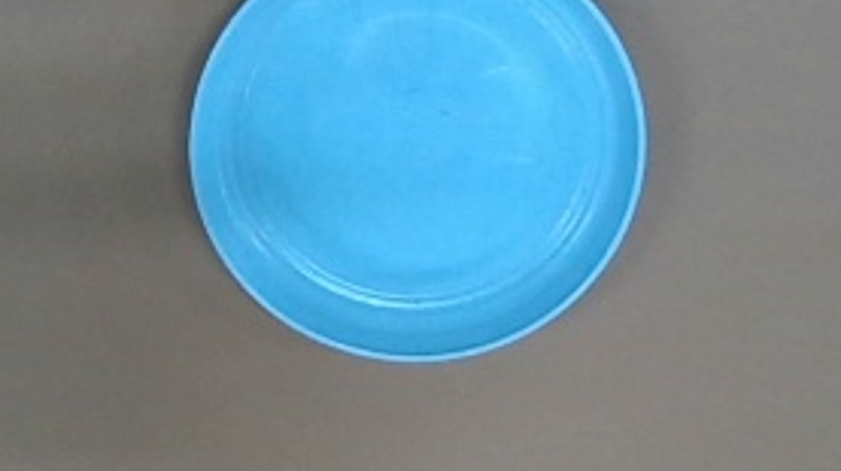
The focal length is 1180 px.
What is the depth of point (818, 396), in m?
0.57
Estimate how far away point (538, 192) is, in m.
0.53
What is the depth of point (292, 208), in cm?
53.2
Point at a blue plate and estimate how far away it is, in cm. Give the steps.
Location: (420, 129)
Edge pixels: (192, 144), (645, 144)
Size in pixels = 645 − 192 = 453 px
True size ≈ 19.5 cm
Depth = focal length × true size ÷ size in pixels = 1180 × 19.5 ÷ 453 = 50.8 cm
